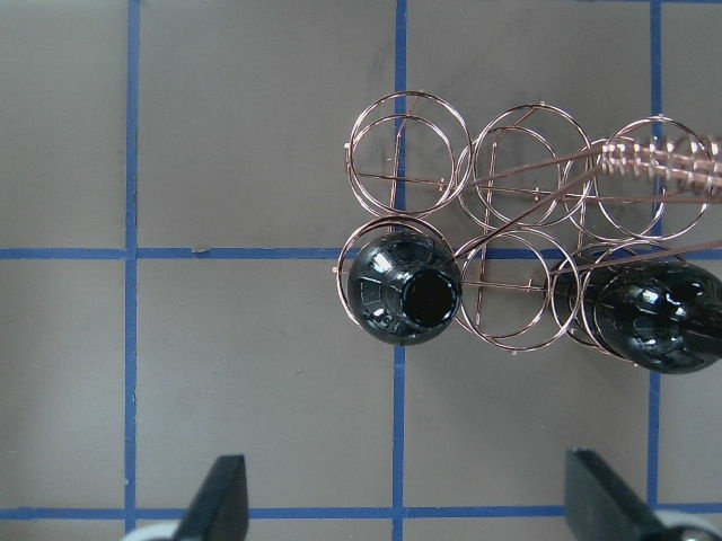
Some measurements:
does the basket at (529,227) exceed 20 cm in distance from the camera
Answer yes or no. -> Yes.
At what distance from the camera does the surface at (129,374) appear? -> Roughly 47.0 cm.
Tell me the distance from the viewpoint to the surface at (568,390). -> Roughly 47.8 cm.
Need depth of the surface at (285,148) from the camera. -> Roughly 47.0 cm.
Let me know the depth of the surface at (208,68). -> Roughly 46.8 cm.
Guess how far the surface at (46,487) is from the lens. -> Roughly 47.0 cm.
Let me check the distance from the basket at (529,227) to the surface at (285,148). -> Roughly 22.7 cm.
